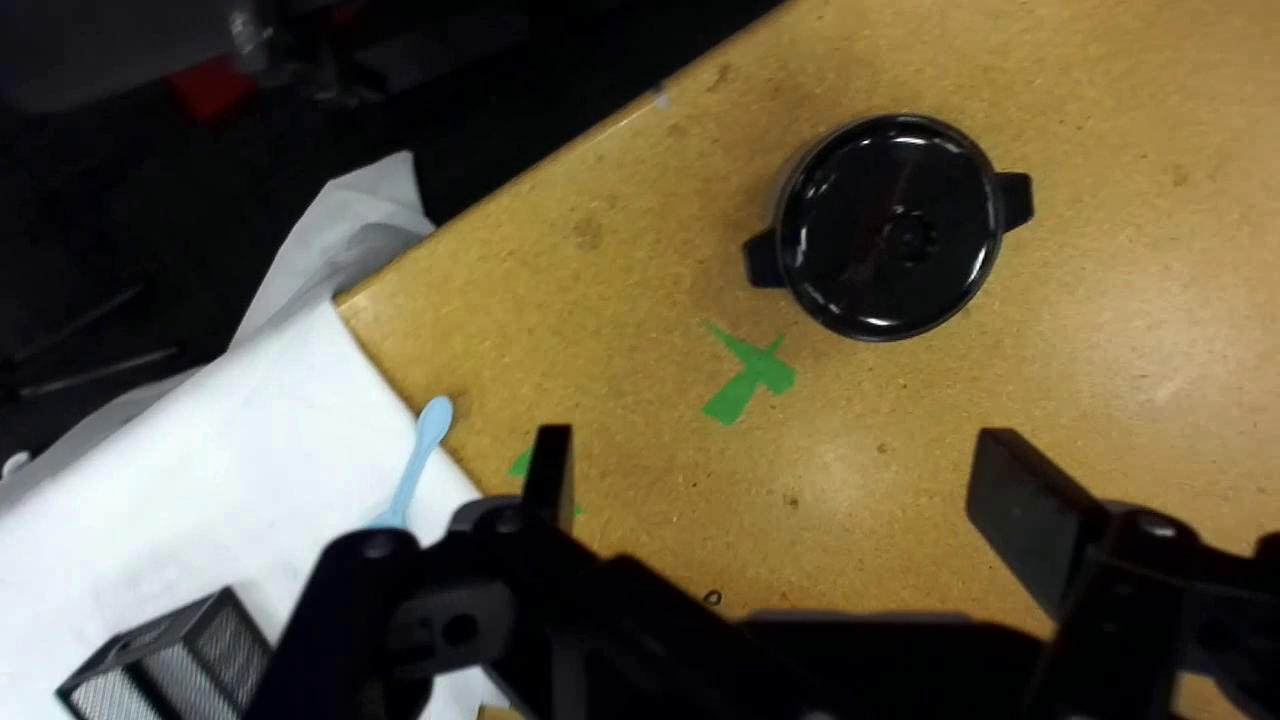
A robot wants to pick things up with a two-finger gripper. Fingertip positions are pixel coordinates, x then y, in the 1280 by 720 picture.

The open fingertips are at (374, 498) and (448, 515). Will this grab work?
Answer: No

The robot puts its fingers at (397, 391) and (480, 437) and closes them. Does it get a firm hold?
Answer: Yes

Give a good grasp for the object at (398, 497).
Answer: [[398, 437], [471, 416]]

